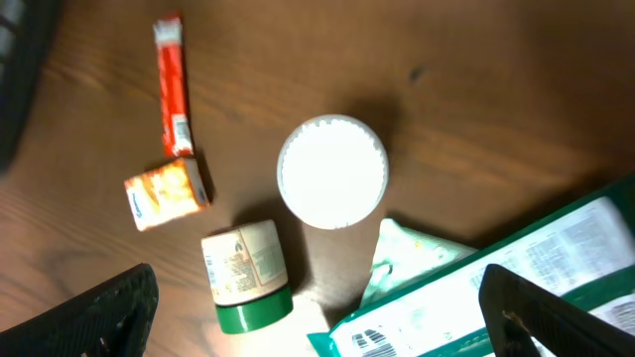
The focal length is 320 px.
If the red stick pack at (169, 28) stays perfectly still, does the gripper have to move to the right to line up with it? (yes/no) No
Should the robot shift its gripper right or left to make more space between the gripper and the green lid at (250, 316)? Right
Along the image's horizontal axis, which side of the small orange box at (166, 189) do the jaws fall on? Right
Considering only up and down in the image, which one takes the gripper toward the green lid at (250, 316)? Down
